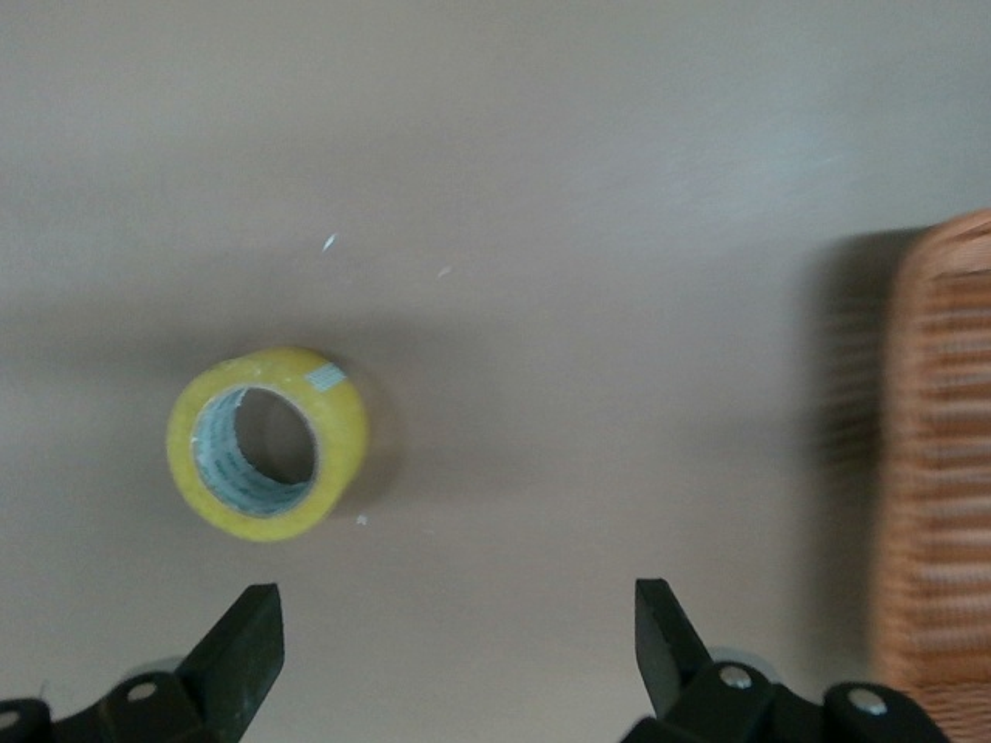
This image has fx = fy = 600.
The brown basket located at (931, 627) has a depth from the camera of 37.2 cm.
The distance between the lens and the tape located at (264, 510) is 34.6 cm.
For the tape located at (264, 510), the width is 10.4 cm.
